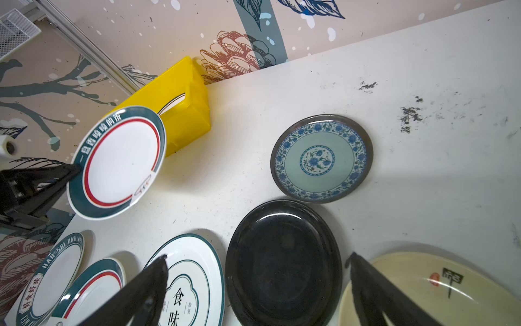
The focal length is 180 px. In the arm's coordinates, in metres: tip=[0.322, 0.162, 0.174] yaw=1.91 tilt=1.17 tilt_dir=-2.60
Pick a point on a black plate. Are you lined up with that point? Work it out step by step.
Black plate: pixel (283, 270)
Going straight down, the gripper lands at: (317, 292)
Gap right in the picture ≈ -0.041 m
Gap up in the picture ≈ 0.023 m
Picture right, in the arm's axes = (cos(yaw), sin(yaw)) = (cos(1.91), sin(1.91)) = (-0.333, 0.943)
Picture up, in the arm's axes = (-sin(yaw), cos(yaw)) = (-0.943, -0.333)
Move = gap right · picture right + gap up · picture up = -0.041 · (-0.333, 0.943) + 0.023 · (-0.943, -0.333) = (-0.008, -0.046) m
New position = tip + move = (0.322, 0.162) + (-0.008, -0.046) = (0.314, 0.116) m
Distance to move = √((-0.008)² + (-0.046)²) = 0.047 m
Lined up (within 0.02 m)? 0.047 ≥ 0.02, so no
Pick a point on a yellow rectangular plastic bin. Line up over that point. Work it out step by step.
Yellow rectangular plastic bin: pixel (183, 113)
Going straight down, the gripper lands at: (317, 292)
Gap right in the picture ≈ -0.223 m
Gap up in the picture ≈ 0.311 m
Picture right, in the arm's axes = (cos(yaw), sin(yaw)) = (cos(1.91), sin(1.91)) = (-0.333, 0.943)
Picture up, in the arm's axes = (-sin(yaw), cos(yaw)) = (-0.943, -0.333)
Move = gap right · picture right + gap up · picture up = -0.223 · (-0.333, 0.943) + 0.311 · (-0.943, -0.333) = (-0.219, -0.314) m
New position = tip + move = (0.322, 0.162) + (-0.219, -0.314) = (0.103, -0.152) m
Distance to move = √((-0.219)² + (-0.314)²) = 0.383 m
Already lined up (within 0.02 m)? 0.383 ≥ 0.02, so no
